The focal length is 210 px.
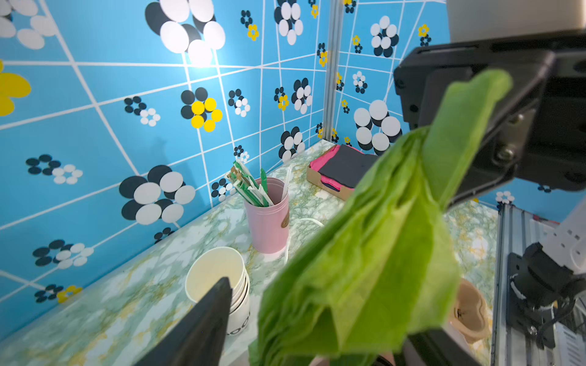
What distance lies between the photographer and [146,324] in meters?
0.406

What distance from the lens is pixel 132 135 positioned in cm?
44.5

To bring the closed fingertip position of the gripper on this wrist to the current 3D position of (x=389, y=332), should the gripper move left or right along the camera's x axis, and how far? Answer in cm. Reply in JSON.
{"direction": "right", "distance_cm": 2.2}

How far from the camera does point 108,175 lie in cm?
43.9

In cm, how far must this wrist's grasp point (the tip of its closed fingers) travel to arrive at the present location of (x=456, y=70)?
12.6

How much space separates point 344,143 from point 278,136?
36.9cm

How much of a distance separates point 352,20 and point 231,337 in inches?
38.13

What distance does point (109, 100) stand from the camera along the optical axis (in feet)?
1.302

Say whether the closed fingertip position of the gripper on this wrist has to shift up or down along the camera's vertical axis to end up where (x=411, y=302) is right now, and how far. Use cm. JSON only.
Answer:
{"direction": "up", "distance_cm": 1.8}

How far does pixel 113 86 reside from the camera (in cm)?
39.5

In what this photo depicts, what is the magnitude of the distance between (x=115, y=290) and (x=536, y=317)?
886mm

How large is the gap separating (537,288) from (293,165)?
711mm

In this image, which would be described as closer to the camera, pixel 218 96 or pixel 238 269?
pixel 238 269

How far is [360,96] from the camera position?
87.3 centimetres

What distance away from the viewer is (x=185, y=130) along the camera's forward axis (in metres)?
0.527

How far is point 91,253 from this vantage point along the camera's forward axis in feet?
1.517

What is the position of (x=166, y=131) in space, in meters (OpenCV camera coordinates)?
(-0.337, -0.086, 0.494)

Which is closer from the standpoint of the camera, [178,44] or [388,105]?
[178,44]

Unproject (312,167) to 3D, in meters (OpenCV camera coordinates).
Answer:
(0.027, -0.007, 0.727)

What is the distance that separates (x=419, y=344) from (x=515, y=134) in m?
0.097

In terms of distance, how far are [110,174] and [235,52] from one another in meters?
0.402

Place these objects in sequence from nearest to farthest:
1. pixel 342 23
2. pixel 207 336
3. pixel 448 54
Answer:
1. pixel 207 336
2. pixel 448 54
3. pixel 342 23

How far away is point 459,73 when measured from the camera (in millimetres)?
104

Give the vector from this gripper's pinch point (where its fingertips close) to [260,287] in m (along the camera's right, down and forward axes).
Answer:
(-0.102, 0.202, 0.373)

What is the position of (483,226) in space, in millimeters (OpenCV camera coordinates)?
(533, 161, 615)

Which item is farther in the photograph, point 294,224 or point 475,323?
point 294,224

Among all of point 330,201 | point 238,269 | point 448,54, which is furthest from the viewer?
point 330,201
